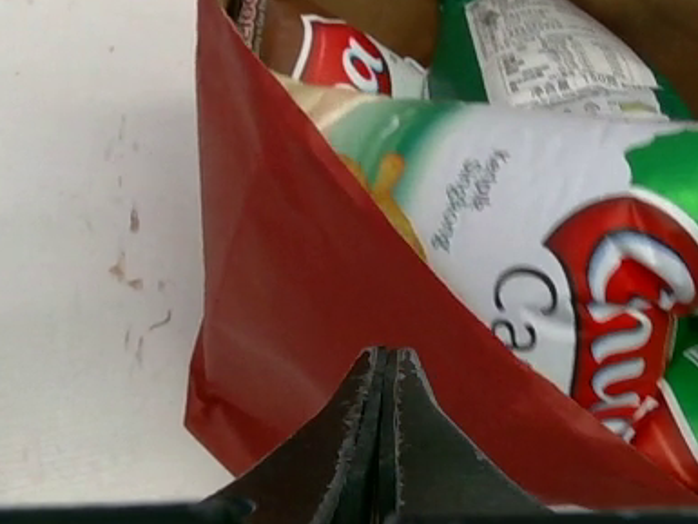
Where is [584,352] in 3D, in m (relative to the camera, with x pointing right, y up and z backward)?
(0.067, -0.026, -0.194)

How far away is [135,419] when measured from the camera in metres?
0.409

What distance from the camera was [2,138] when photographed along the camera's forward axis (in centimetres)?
45.3

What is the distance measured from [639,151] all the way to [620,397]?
72 mm

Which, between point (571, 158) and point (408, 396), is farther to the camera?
point (571, 158)

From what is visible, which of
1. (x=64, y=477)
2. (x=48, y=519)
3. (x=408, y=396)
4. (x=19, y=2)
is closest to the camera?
(x=48, y=519)

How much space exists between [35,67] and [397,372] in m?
0.430

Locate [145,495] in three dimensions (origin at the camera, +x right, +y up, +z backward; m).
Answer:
(-0.108, -0.125, -0.396)

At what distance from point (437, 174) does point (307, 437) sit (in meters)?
0.126

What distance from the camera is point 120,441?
40.4cm

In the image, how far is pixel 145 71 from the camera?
486 millimetres

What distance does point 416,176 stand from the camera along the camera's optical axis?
0.213 meters

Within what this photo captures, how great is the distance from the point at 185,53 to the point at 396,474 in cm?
45.9

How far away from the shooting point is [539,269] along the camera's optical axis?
0.630ft

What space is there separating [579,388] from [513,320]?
0.028 m

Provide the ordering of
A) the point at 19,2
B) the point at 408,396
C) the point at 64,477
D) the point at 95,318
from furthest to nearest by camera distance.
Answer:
the point at 19,2 > the point at 95,318 > the point at 64,477 > the point at 408,396

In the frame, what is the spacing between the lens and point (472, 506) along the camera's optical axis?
0.238 ft

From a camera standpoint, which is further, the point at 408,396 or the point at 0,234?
the point at 0,234

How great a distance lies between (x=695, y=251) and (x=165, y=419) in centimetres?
31.6

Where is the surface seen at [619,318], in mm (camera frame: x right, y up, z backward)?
(75, -16, -190)

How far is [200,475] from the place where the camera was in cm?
40.4

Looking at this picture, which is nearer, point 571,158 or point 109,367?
point 571,158

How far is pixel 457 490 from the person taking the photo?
0.077 m
